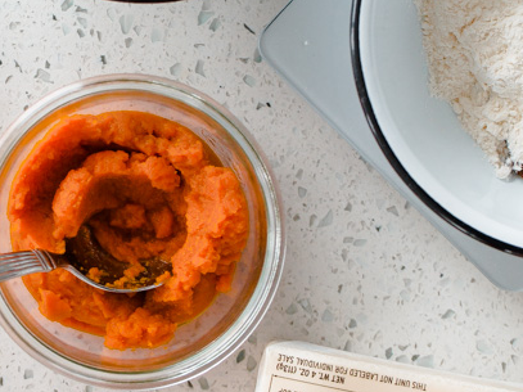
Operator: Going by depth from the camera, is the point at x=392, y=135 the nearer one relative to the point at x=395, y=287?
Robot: yep
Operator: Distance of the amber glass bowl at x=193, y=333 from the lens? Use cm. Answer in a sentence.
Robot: From the viewpoint of this photo, the amber glass bowl at x=193, y=333 is 47.2 cm away.
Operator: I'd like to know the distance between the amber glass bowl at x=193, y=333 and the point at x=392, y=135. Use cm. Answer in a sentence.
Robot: The amber glass bowl at x=193, y=333 and the point at x=392, y=135 are 10.8 cm apart.
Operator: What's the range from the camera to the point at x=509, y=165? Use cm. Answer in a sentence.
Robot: The point at x=509, y=165 is at a depth of 45.0 cm.
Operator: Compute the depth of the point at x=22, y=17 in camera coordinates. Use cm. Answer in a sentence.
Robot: The z-distance from the camera to the point at x=22, y=17 is 48.8 cm.
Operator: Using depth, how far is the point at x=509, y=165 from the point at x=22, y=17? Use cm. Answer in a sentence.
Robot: The 3D distance between the point at x=509, y=165 and the point at x=22, y=17 comes to 18.0 cm.
